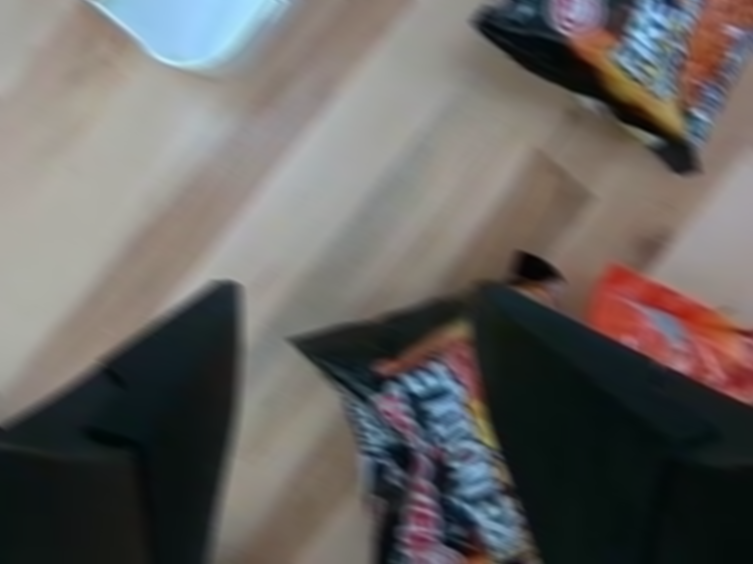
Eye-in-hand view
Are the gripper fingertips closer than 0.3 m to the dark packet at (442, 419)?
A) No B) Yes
B) Yes
